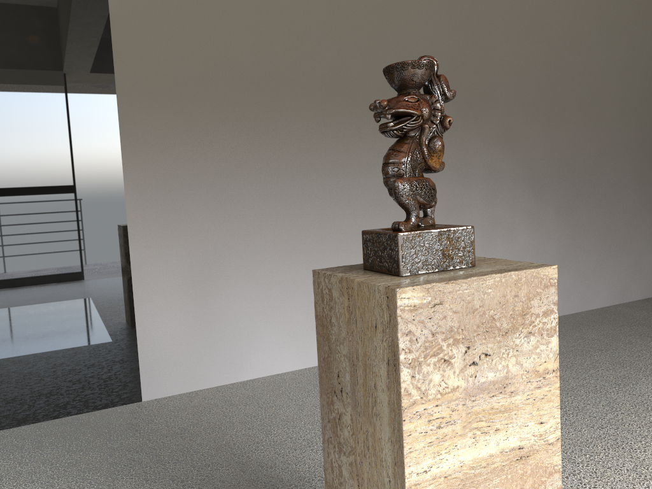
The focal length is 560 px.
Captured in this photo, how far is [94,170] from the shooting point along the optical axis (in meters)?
2.27

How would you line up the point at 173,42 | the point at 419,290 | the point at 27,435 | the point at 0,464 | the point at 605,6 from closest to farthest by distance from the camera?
the point at 419,290, the point at 0,464, the point at 27,435, the point at 173,42, the point at 605,6

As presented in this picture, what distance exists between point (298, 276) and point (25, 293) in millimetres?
1151

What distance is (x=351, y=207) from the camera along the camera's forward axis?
2804 millimetres

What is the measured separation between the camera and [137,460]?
186 centimetres

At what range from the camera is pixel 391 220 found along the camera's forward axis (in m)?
2.91

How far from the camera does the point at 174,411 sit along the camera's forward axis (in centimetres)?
226

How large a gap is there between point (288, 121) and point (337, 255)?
2.26 ft

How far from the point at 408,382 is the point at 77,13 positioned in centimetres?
208

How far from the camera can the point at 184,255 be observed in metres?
2.45

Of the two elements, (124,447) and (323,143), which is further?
(323,143)

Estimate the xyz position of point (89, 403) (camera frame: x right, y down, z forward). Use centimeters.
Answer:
(-97, 68, 231)

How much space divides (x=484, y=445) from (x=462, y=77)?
252 centimetres

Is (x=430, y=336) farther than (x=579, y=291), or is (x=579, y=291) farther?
(x=579, y=291)

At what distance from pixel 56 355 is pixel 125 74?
3.82 feet

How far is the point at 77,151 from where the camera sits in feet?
7.36

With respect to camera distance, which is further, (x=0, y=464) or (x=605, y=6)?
(x=605, y=6)

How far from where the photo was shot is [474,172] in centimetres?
314

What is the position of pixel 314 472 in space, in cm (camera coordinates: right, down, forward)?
(-4, 71, 171)

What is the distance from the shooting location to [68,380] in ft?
7.44

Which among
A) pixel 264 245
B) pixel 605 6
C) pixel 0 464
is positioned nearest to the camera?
pixel 0 464

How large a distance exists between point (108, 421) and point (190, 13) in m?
1.71

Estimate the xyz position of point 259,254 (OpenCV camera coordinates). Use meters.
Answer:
(-0.31, 0.07, 2.60)
